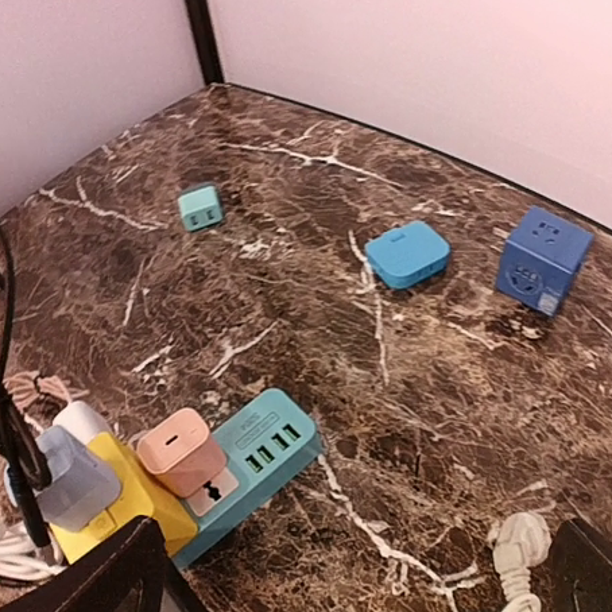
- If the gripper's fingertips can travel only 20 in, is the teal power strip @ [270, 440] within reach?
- Yep.
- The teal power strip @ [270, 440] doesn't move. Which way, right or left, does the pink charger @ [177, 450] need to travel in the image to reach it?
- Right.
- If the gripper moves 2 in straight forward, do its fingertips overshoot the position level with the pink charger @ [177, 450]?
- Nope.
